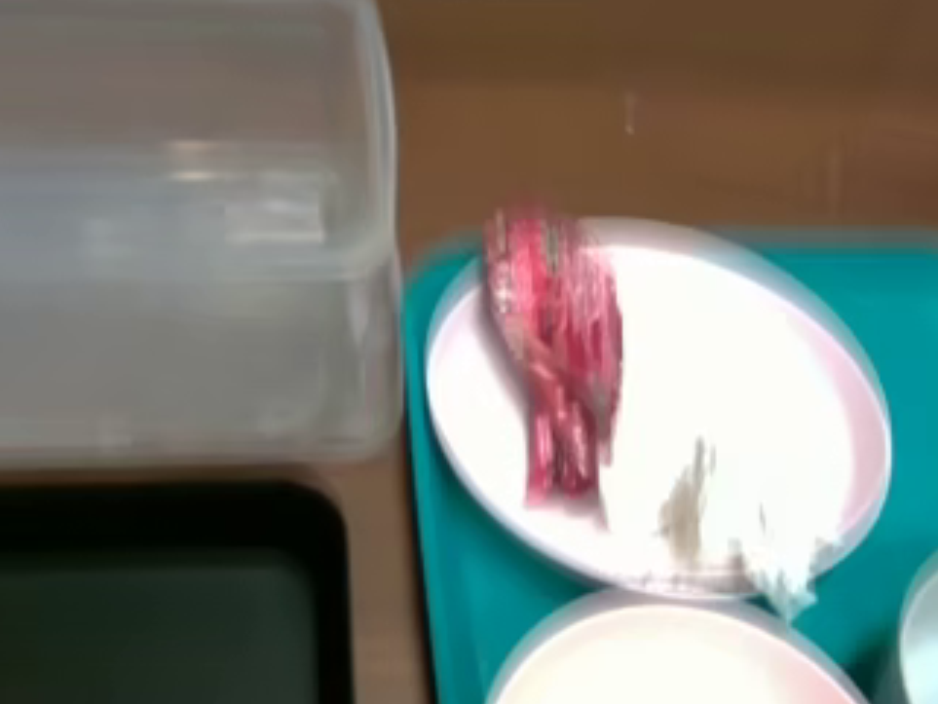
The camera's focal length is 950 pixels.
(1) What would you say the width of the crinkled red wrapper is? Report lengths in cm. Roughly is fine.
Solution: 5
(2) Tell me the distance from the viewpoint to the plate at (740, 349). Report lengths in cm. Roughly is fine.
Solution: 42
(3) distance from camera to the crinkled red wrapper? Report lengths in cm. Roughly is fine.
Solution: 40
